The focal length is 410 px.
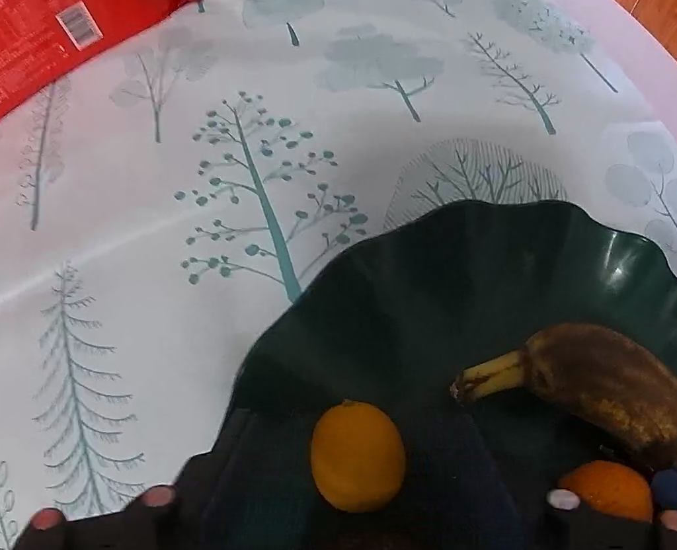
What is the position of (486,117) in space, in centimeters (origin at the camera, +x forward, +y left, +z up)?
(19.9, -7.9, 8.7)

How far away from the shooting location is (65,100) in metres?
0.229

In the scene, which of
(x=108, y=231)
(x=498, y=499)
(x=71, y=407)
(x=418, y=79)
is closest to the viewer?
(x=498, y=499)

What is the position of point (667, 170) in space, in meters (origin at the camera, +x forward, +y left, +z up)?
(0.189, -0.205, 0.073)

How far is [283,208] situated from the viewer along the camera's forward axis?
0.182m

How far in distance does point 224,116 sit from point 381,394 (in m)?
0.166

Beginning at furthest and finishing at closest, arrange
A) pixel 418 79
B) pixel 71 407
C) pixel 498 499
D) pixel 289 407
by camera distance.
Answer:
pixel 418 79
pixel 71 407
pixel 289 407
pixel 498 499

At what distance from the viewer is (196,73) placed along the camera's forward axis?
22.3cm

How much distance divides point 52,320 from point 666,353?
29.0 cm

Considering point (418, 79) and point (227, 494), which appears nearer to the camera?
point (227, 494)

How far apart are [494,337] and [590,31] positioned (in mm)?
287

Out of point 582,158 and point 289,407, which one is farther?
point 582,158

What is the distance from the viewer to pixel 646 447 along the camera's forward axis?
0.107m

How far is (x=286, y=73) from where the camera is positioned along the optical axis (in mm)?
216

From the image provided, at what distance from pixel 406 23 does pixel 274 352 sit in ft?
0.756

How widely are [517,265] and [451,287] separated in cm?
2.9

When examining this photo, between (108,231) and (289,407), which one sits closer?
(289,407)

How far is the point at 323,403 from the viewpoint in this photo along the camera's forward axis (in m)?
0.133

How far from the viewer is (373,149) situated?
19.2 cm

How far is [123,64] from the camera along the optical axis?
0.236 metres

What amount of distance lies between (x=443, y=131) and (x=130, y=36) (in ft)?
0.815

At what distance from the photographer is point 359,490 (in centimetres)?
11.1

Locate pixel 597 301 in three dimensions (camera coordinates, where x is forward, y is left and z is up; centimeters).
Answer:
(14.4, -10.7, -0.8)
